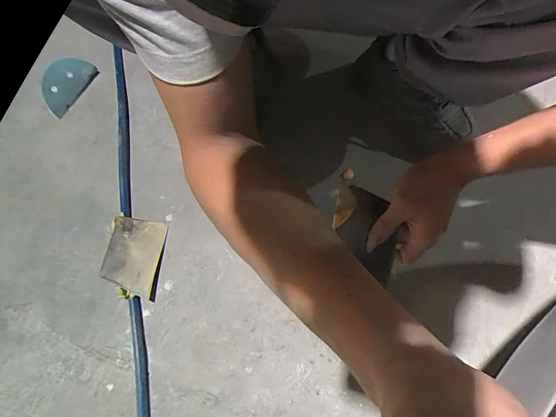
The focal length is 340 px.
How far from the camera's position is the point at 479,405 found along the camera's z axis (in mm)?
129

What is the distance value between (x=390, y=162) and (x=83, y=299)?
510mm

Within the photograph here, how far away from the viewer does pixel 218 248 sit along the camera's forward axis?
515mm

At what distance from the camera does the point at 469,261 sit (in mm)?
503

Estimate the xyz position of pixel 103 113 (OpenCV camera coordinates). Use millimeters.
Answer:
(-334, -182, 654)

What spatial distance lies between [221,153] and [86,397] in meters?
0.385

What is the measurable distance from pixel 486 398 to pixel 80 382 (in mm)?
489

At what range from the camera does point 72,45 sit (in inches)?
24.66

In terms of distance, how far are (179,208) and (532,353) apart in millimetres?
465

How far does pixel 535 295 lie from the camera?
0.478 m

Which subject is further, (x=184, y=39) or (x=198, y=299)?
(x=198, y=299)

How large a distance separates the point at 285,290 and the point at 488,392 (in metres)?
0.125

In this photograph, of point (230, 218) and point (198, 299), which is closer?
point (230, 218)

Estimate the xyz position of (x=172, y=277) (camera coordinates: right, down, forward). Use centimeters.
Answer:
(-15.3, 10.1, 49.8)

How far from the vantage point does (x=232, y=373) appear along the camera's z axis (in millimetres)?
444

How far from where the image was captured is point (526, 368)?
22.6 centimetres

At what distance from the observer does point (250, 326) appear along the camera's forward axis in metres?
0.470

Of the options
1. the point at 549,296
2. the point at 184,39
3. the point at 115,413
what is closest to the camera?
the point at 184,39

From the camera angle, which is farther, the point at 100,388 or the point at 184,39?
the point at 100,388

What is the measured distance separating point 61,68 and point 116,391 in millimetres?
560

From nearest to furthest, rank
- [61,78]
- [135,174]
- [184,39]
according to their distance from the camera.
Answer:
[184,39]
[135,174]
[61,78]

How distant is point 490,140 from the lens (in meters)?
0.336

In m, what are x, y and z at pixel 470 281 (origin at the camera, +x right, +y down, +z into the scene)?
(0.277, 0.106, 0.491)
